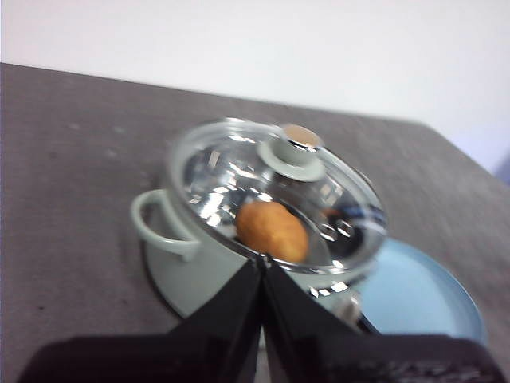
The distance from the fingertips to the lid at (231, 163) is 31.9 centimetres.
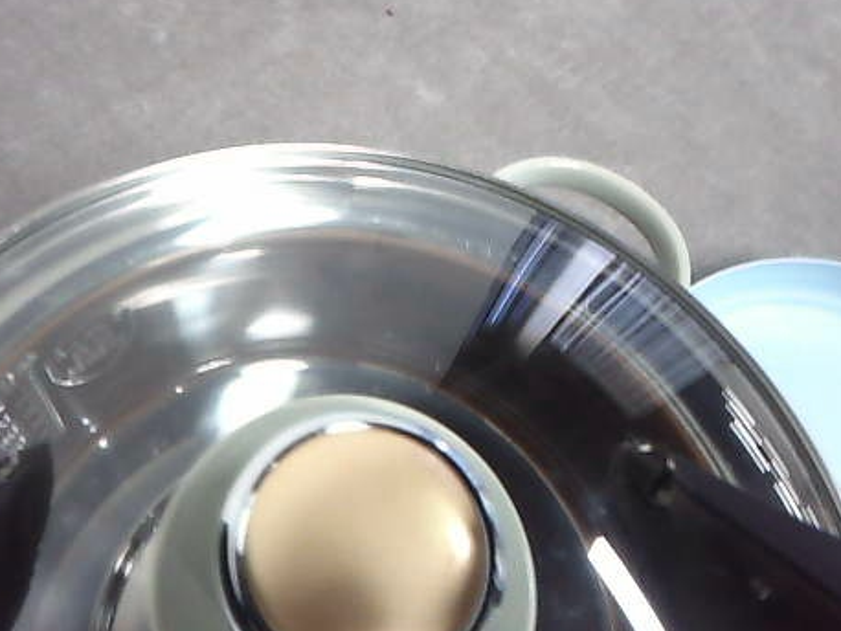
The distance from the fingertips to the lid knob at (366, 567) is 1.8 centimetres.
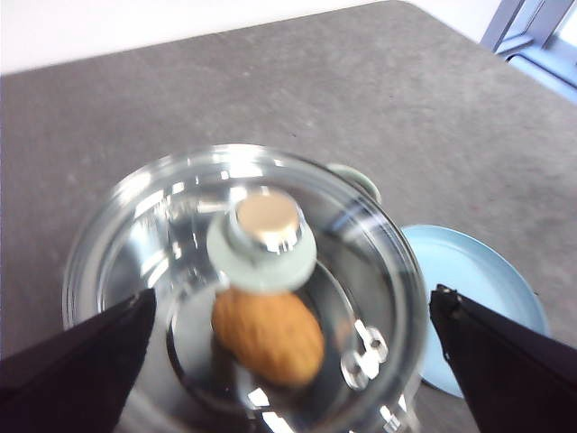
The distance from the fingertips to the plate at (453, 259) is 41.7 centimetres.
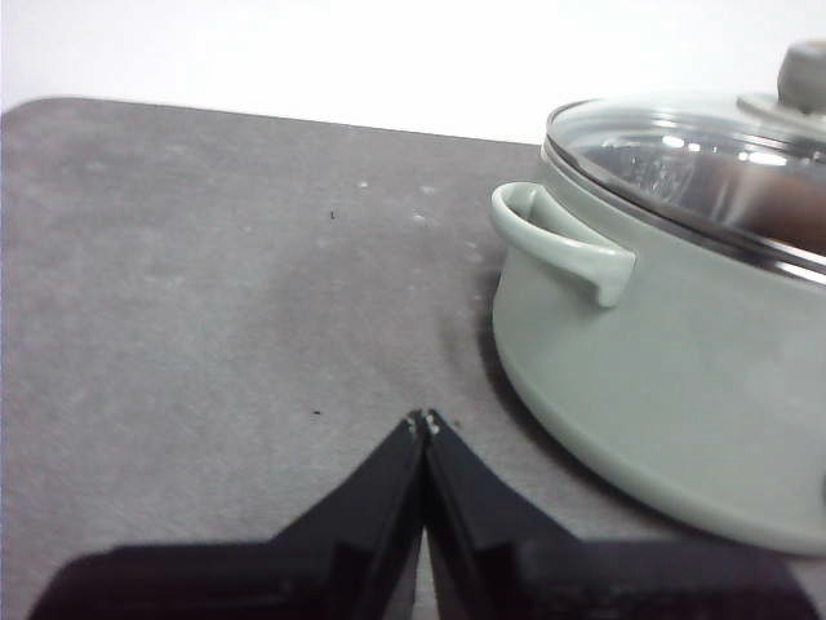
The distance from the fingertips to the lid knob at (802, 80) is 24.0 centimetres.
